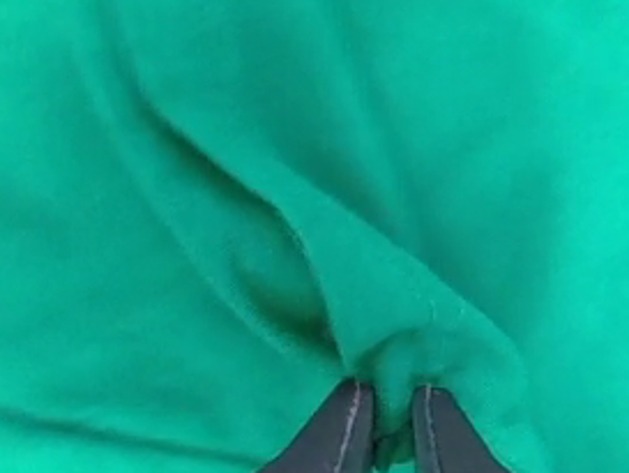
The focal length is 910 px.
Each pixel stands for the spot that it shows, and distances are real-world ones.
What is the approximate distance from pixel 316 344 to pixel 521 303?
0.133 feet

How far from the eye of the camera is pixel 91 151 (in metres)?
0.168

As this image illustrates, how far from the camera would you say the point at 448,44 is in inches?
6.55

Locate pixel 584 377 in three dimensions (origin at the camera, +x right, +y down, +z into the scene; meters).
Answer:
(0.054, 0.028, 0.176)

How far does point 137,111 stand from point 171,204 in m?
0.017

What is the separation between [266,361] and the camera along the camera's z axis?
174 millimetres

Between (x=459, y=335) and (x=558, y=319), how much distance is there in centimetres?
2.1

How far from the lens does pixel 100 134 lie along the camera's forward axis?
0.551 feet

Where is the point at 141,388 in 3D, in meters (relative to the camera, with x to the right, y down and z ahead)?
(-0.033, 0.029, 0.174)

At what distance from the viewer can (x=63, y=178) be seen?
0.169 metres

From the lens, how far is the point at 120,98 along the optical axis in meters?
0.167

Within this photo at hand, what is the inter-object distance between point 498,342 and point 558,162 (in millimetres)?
36

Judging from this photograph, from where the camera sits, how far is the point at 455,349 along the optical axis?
170 millimetres

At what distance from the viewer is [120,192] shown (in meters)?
0.170

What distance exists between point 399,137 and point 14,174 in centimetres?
7.0

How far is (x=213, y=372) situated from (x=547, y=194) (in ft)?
0.237

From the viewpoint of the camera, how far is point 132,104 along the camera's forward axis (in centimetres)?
16.7

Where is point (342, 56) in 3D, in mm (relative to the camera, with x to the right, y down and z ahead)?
(5, -32, 165)
